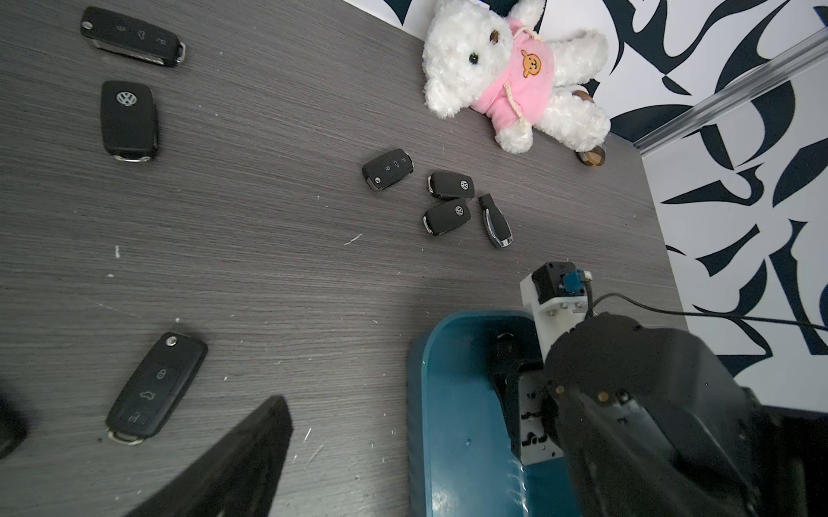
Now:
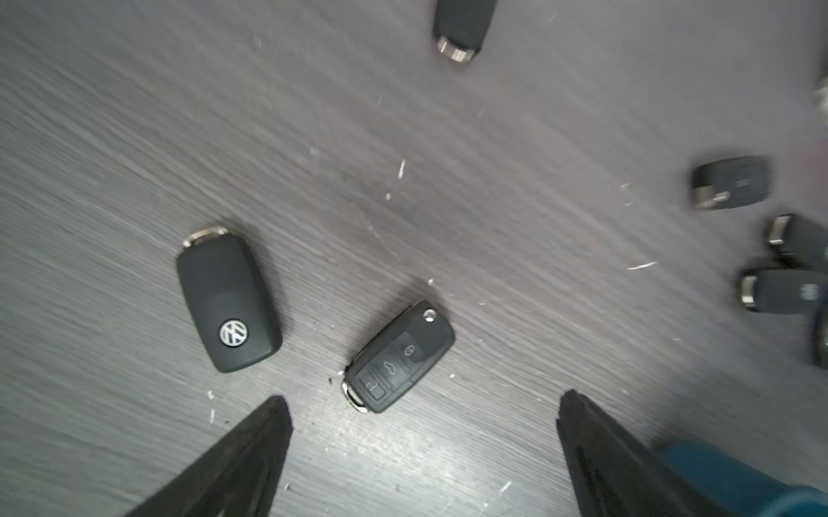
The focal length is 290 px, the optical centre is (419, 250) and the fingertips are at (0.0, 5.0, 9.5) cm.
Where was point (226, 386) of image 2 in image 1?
out of view
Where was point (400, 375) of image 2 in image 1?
[159, 395]
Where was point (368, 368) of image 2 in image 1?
[126, 405]
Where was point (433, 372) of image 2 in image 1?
[205, 383]
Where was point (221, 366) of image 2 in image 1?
out of view
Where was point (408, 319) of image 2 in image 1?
[153, 352]
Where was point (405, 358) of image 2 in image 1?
[159, 381]
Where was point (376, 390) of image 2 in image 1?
[140, 418]
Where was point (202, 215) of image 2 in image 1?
out of view
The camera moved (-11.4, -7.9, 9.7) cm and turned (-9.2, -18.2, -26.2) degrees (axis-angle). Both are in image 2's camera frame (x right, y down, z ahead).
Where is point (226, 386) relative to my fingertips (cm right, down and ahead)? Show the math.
Same point in image 1: out of view, so can't triangulate
Estimated depth ≈ 15.7 cm
Right of the camera ≈ -10.5 cm
Down from the camera ≈ 7.0 cm
From the fingertips = (right, down, depth) − fingertips = (-10.5, 7.0, 15.7) − (0.0, 5.0, 9.5) = (-10.5, 2.0, 6.2) cm
Is that point where the fingertips would close? no
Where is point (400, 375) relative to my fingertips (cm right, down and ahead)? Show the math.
Same point in image 1: (159, 395)
Lens distortion: small
With the camera's turn undone = (159, 395) rotated by (9.2, 18.2, 26.2) degrees = (277, 239)
Shift in y = 239 − 375 = -136 px
Pixels from centre = 239 − 250 = -11 px
Depth = (focal length × move down − pixels from centre × move ahead) ÷ shift = (290 × (-7.9) − (-11) × 9.7) ÷ (-136) = (-2291 − (-106.7)) ÷ (-136) = -2184.3 ÷ (-136) = 16.1 cm
Right of the camera ≈ -1.0 cm
Down from the camera ≈ 6.5 cm
From the fingertips = (right, down, depth) − fingertips = (-1.0, 6.5, 16.1) − (0.0, 5.0, 9.5) = (-1.0, 1.5, 6.6) cm
Is that point where the fingertips would close? no
